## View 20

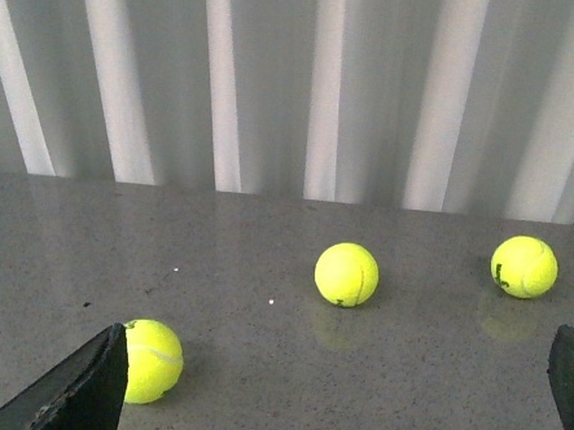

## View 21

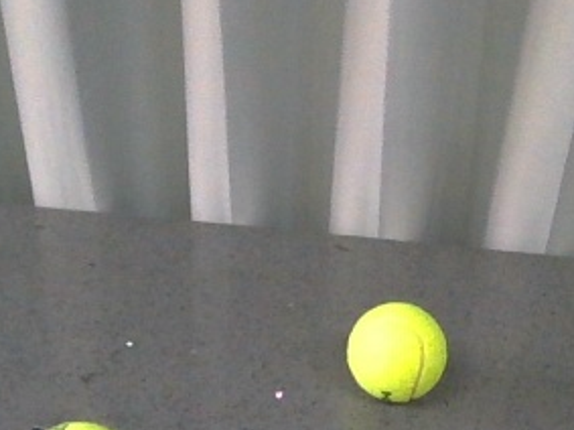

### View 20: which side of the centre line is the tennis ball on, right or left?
right

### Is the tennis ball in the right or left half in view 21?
right

